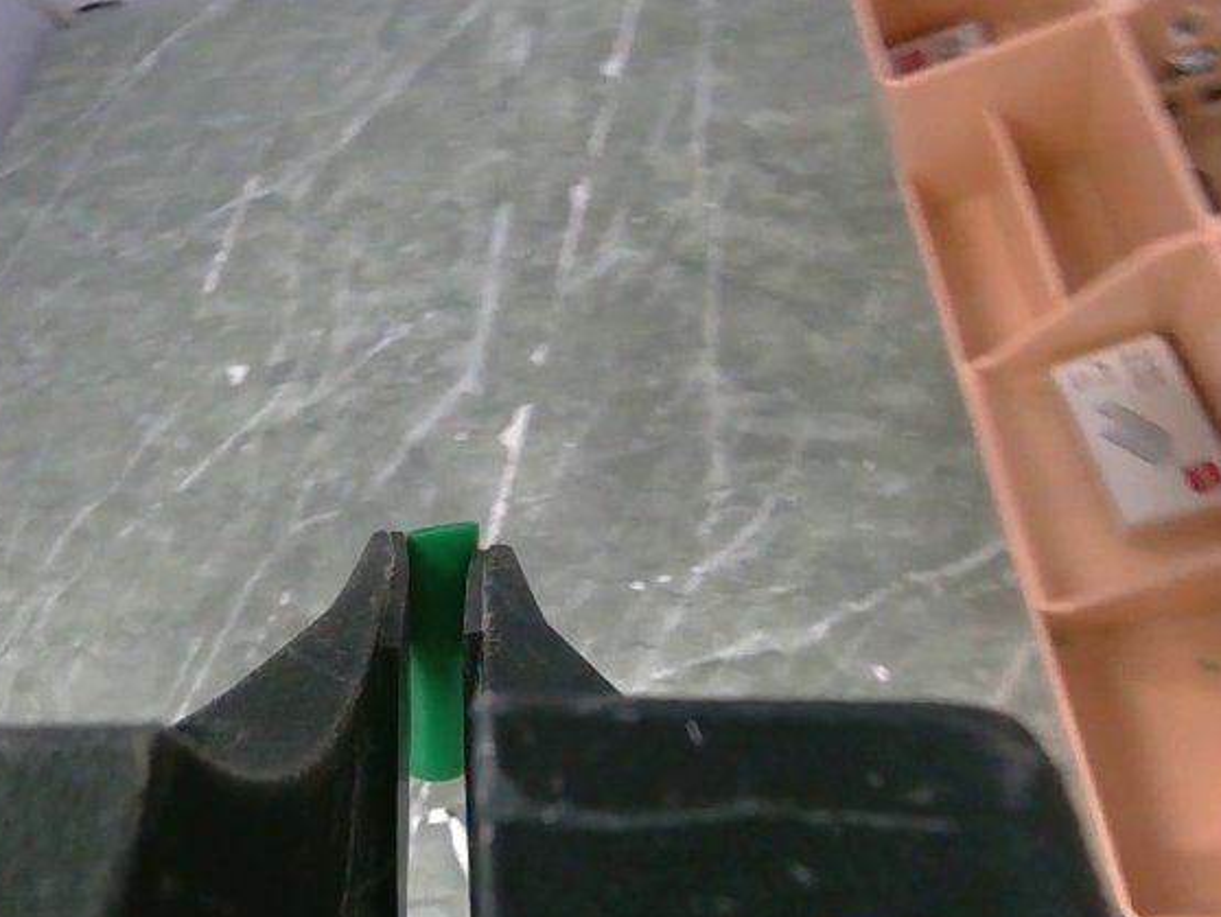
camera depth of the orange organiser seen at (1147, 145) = 26.5 cm.
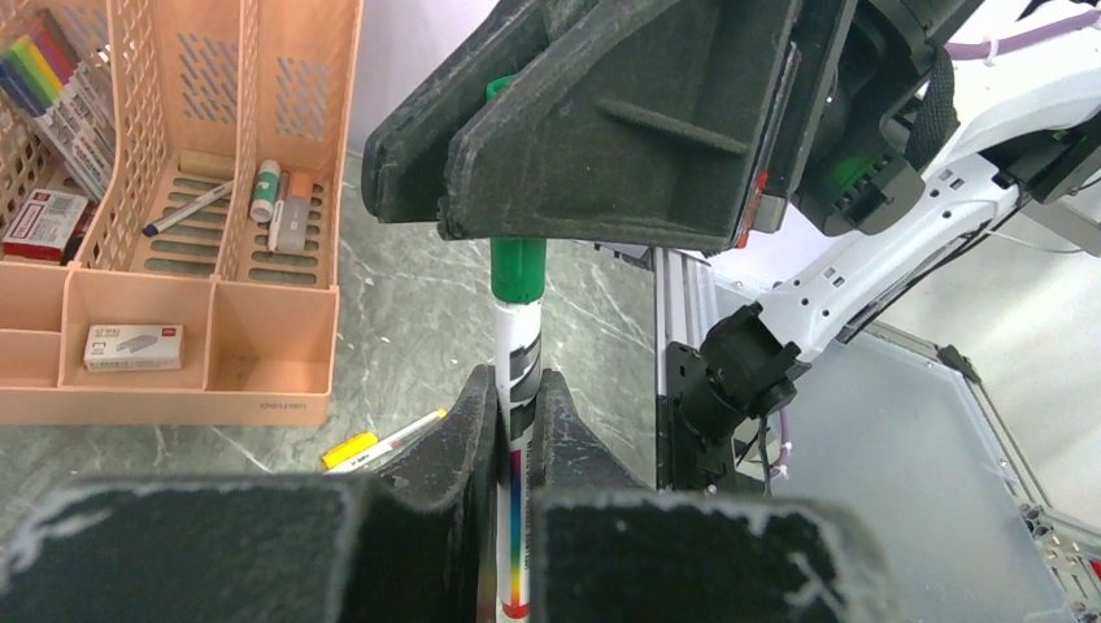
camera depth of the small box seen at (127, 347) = 38.3 cm.
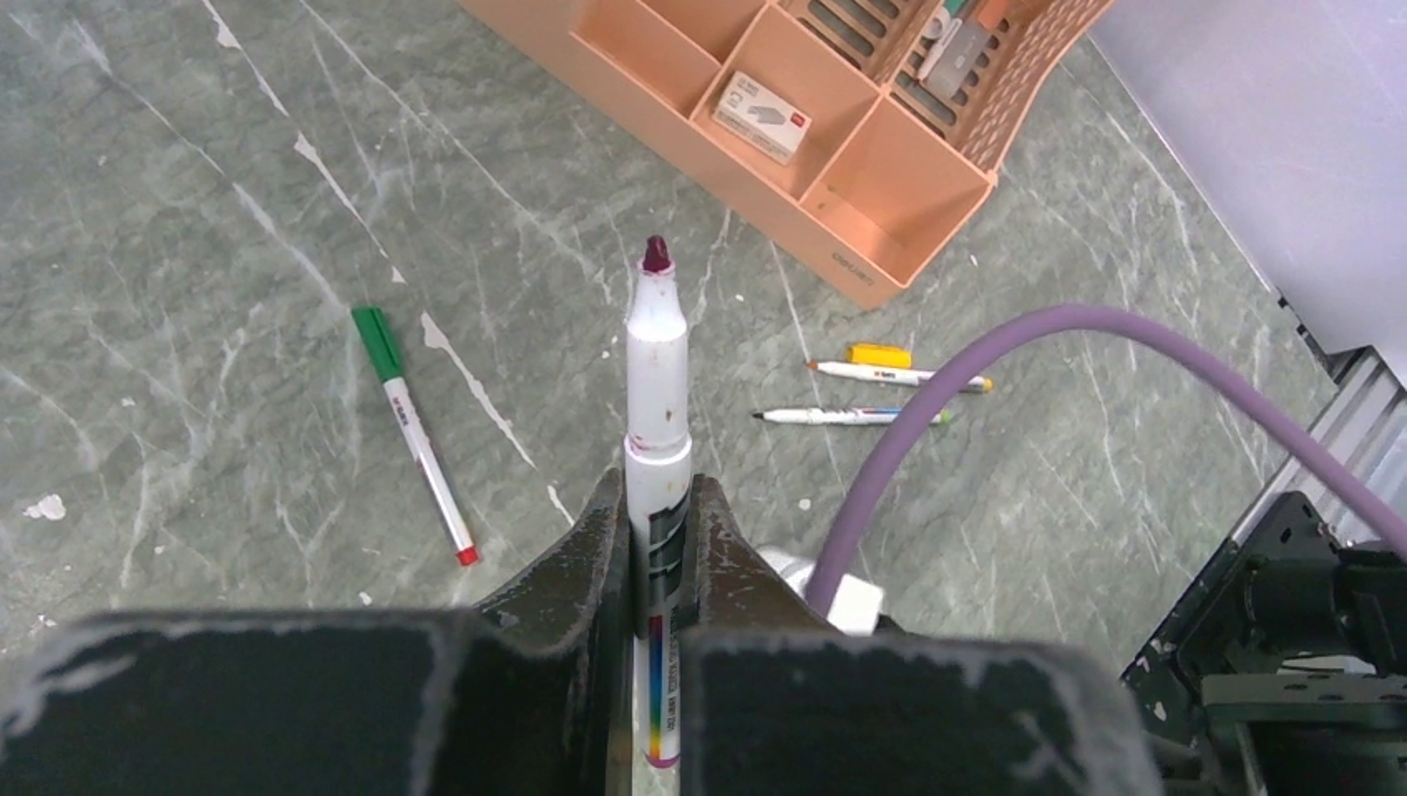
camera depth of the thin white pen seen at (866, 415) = 44.4 cm.
